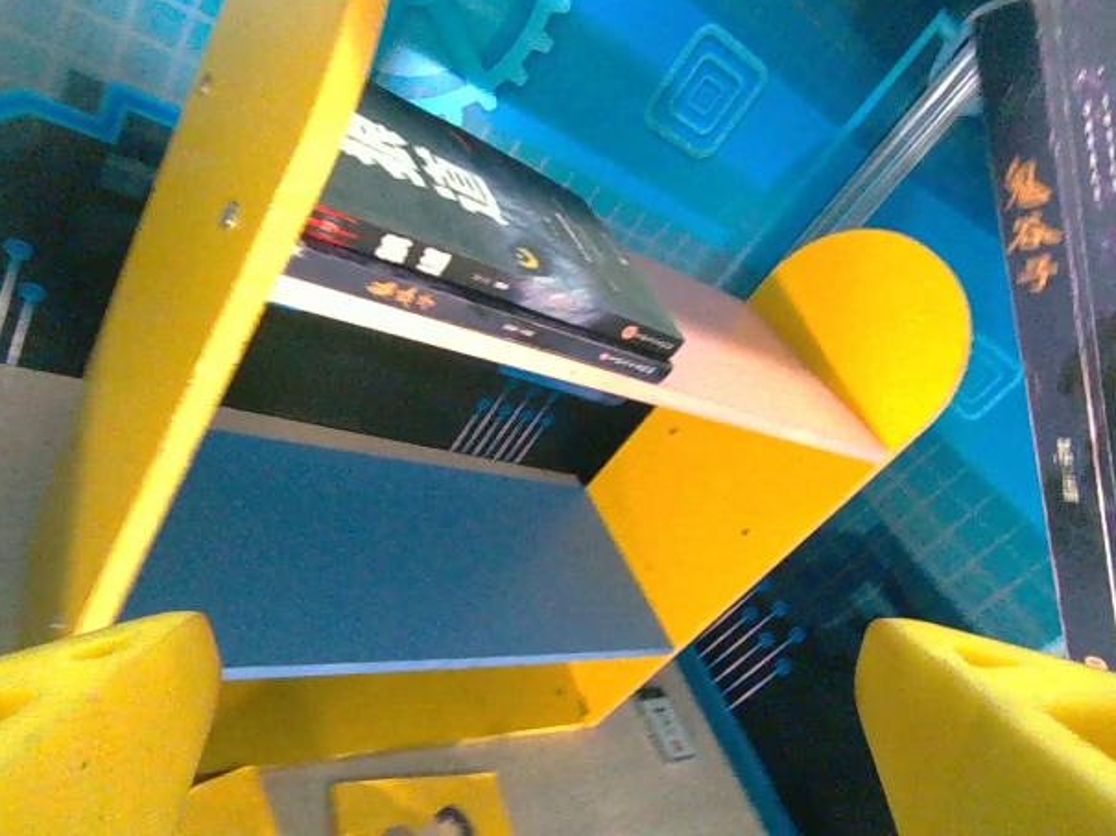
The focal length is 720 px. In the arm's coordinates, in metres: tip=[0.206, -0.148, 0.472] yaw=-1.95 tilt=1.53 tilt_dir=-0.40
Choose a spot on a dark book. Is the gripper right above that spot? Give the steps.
Dark book: pixel (462, 216)
Going straight down, the gripper lands: below the image
Offset right in the image ≈ -0.021 m
Offset up in the image ≈ 0.250 m
Image right, in the arm's axes = (cos(yaw), sin(yaw)) = (cos(-1.95), sin(-1.95)) = (-0.370, -0.929)
Image up, in the arm's axes = (-sin(yaw), cos(yaw)) = (0.929, -0.370)
Move = offset right × image right + offset up × image up = -0.021 × (-0.370, -0.929) + 0.250 × (0.929, -0.370) = (0.240, -0.073) m
New position = tip + move = (0.206, -0.148) + (0.240, -0.073) = (0.446, -0.221) m
Length of the move = √(0.240² + (-0.073)²) = 0.251 m
Lined up (within 0.02 m)? 0.251 ≥ 0.02, so no
